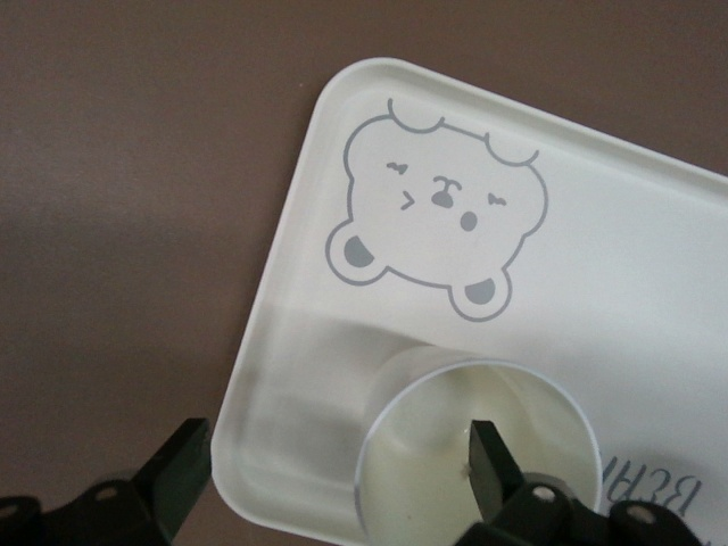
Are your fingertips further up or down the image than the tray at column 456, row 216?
Down.

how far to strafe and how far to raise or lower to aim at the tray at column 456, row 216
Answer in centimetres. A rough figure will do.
5 centimetres right and 9 centimetres up.

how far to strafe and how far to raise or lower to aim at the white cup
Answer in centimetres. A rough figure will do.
3 centimetres right and 3 centimetres down.

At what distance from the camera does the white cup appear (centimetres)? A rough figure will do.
~19 centimetres.

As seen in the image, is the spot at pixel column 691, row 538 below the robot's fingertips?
Yes.

